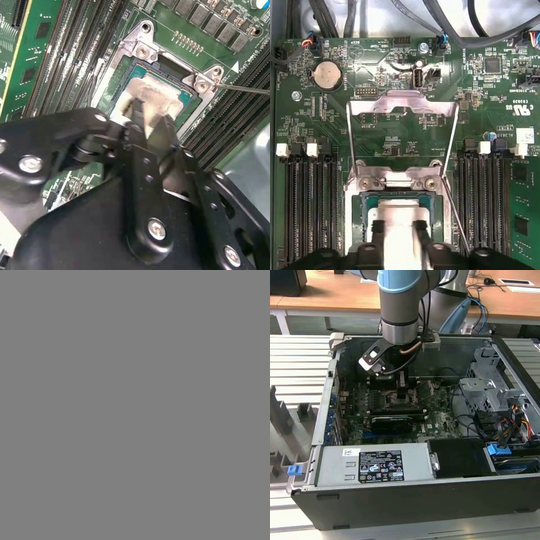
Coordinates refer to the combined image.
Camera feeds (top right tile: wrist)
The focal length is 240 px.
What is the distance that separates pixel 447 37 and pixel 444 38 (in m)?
0.02

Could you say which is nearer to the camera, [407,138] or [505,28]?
[407,138]

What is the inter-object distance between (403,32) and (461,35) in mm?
47

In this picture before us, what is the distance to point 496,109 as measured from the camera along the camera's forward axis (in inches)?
7.29

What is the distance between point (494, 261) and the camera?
0.10 metres

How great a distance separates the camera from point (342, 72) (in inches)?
7.03

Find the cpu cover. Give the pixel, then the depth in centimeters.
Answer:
(402, 103), 13.2 centimeters

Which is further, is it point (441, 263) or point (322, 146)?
point (322, 146)

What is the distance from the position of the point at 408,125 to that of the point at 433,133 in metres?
0.02

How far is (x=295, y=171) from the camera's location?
16.9cm

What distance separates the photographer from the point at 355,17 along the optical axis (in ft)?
0.65

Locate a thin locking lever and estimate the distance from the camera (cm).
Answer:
(456, 214), 17.2 cm

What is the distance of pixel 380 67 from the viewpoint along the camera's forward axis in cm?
18.1

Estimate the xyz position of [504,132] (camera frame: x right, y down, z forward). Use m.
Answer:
(0.073, -0.002, 0.185)

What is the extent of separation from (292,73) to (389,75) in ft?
0.24

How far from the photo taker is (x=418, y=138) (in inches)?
7.07

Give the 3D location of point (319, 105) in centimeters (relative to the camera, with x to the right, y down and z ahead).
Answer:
(-6.3, -2.2, 17.6)

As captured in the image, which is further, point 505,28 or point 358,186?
point 505,28

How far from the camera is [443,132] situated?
7.13 inches
